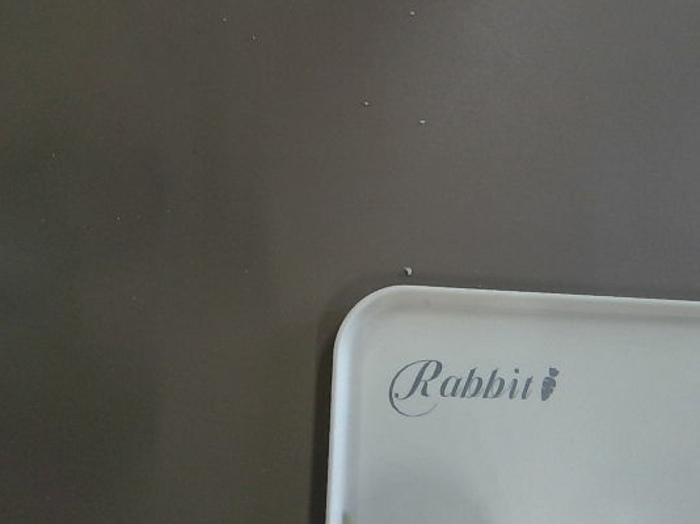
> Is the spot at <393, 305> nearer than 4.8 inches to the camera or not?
No.
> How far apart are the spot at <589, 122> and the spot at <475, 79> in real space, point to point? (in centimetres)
6.9 centimetres.
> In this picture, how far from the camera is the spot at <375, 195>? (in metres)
0.314 metres.
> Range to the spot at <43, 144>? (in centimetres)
29.6 centimetres.
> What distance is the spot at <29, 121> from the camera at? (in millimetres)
297 millimetres.
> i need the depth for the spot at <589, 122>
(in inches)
13.2 inches.
